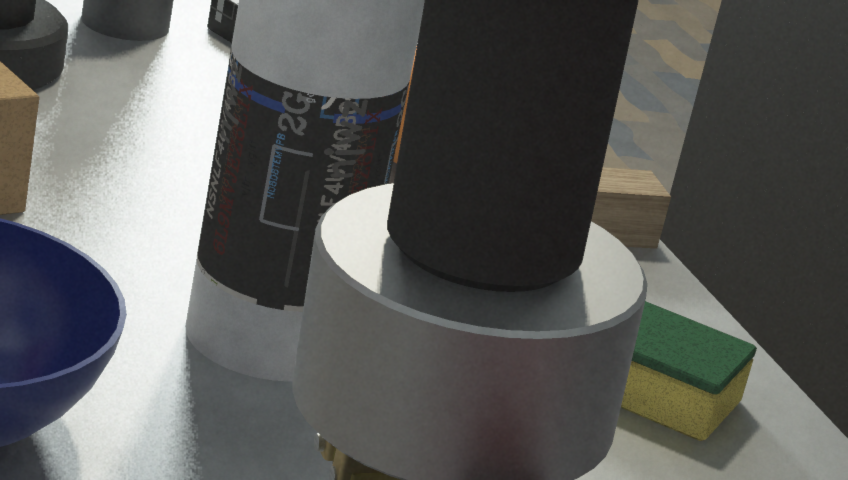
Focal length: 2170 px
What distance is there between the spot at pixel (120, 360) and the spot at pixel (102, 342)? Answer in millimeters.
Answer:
Approx. 73 mm
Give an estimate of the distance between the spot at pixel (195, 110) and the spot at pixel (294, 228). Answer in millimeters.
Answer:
Approx. 339 mm
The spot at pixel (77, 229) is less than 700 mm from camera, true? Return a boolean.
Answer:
False
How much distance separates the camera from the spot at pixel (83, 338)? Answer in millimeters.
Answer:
Approx. 1017 mm
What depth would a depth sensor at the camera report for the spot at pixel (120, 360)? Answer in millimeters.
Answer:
Approx. 1072 mm
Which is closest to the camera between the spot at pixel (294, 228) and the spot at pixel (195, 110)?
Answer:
The spot at pixel (294, 228)
